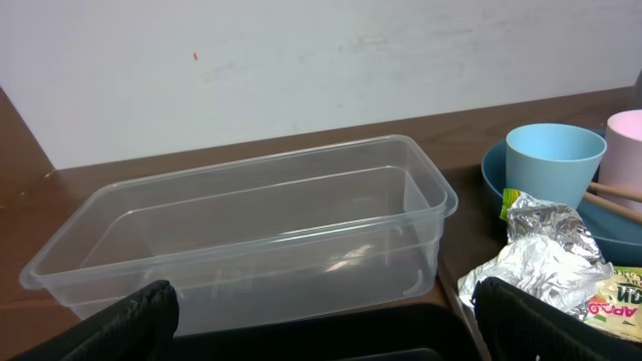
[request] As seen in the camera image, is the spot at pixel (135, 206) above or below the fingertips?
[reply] In the camera image, the spot at pixel (135, 206) is above the fingertips.
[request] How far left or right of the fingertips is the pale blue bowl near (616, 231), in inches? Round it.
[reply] 11 inches to the right or so.
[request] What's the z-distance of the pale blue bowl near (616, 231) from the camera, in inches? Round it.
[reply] 12 inches from the camera.
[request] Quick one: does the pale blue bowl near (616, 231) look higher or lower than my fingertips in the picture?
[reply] The pale blue bowl near (616, 231) is higher in the picture.
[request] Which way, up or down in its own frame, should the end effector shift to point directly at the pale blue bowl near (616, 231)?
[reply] Shift down.
